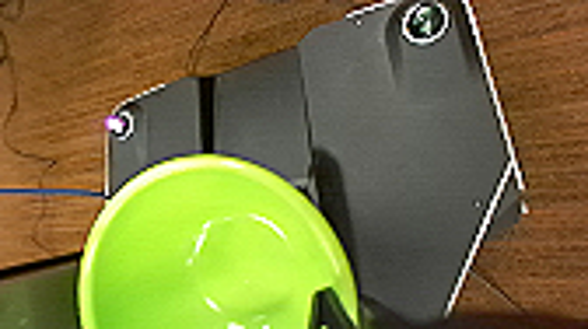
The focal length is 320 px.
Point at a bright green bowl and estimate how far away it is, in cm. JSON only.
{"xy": [211, 250], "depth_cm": 16.9}
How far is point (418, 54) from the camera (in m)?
0.40
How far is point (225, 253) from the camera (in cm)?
16.8
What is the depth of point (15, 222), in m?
1.10
